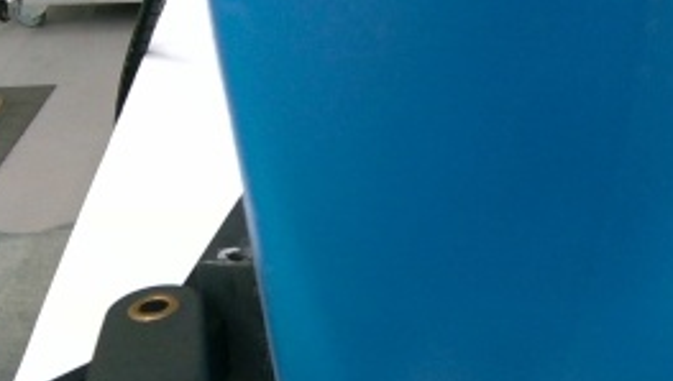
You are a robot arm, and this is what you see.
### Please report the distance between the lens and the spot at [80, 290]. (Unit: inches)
Roughly 9.0 in.

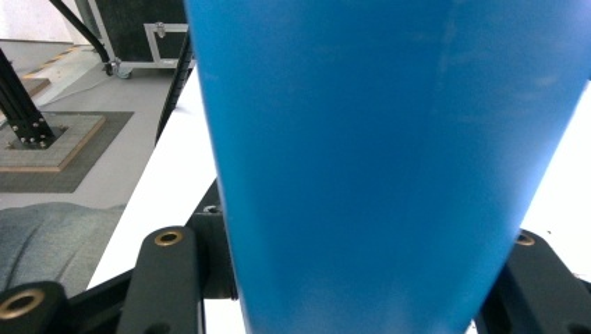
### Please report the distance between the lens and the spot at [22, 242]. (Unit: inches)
Roughly 11.7 in.

